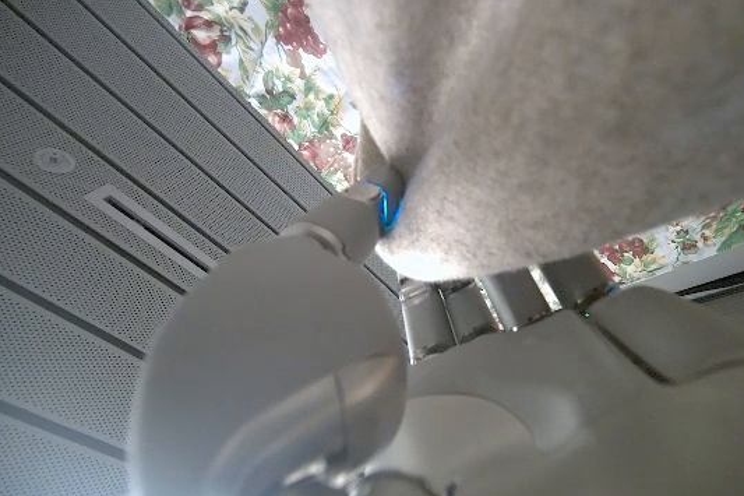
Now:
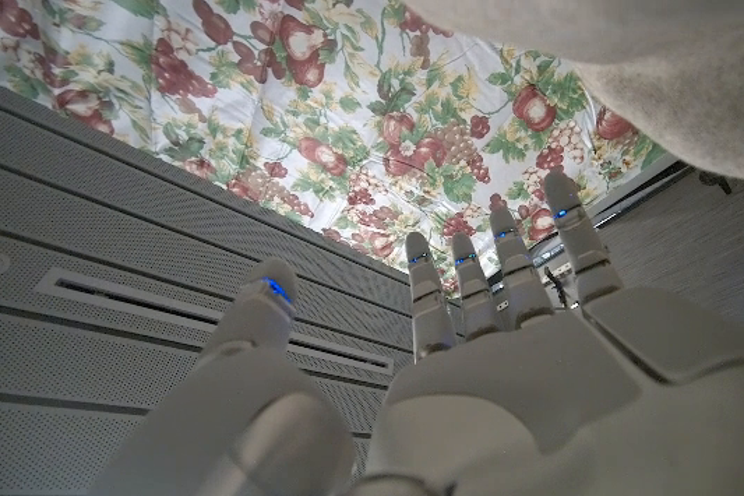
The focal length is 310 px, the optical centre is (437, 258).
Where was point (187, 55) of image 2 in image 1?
[313, 12]
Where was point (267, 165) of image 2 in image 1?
[344, 137]
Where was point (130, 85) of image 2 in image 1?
[252, 27]
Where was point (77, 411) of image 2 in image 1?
[73, 326]
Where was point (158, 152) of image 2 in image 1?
[250, 96]
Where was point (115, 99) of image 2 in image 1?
[234, 36]
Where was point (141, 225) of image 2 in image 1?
[198, 176]
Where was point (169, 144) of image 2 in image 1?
[263, 91]
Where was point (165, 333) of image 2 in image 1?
[182, 281]
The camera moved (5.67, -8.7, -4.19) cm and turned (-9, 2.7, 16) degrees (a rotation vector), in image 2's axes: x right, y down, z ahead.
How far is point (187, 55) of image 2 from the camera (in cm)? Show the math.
In image 1: (313, 12)
Lens distortion: small, but non-square pixels can throw off triangulation
Depth ≈ 49.6 cm
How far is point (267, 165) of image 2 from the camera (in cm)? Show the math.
In image 1: (344, 137)
Lens distortion: small, but non-square pixels can throw off triangulation
Depth ≈ 64.2 cm
